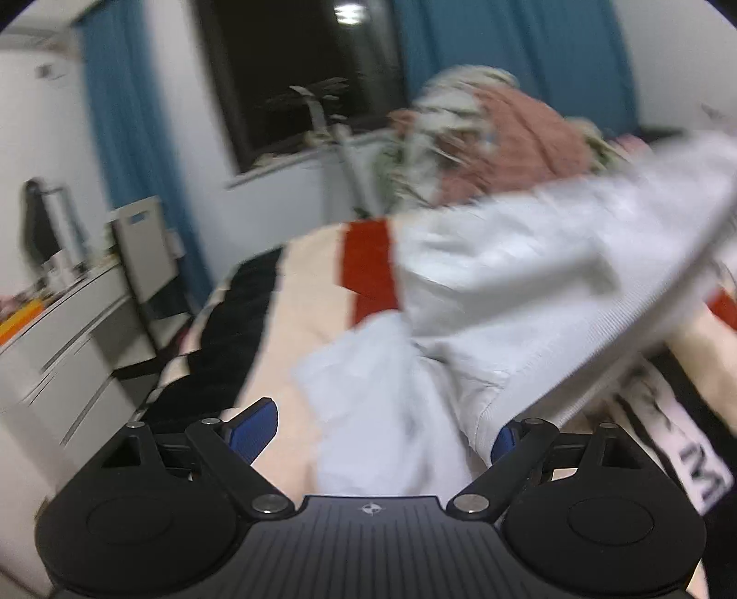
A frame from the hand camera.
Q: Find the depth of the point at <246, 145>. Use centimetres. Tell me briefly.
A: 157 cm, roughly.
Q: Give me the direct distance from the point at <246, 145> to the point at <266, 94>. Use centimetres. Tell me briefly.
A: Around 30 cm, point to point.
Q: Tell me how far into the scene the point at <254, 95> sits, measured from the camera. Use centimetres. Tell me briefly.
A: Estimated at 144 cm.
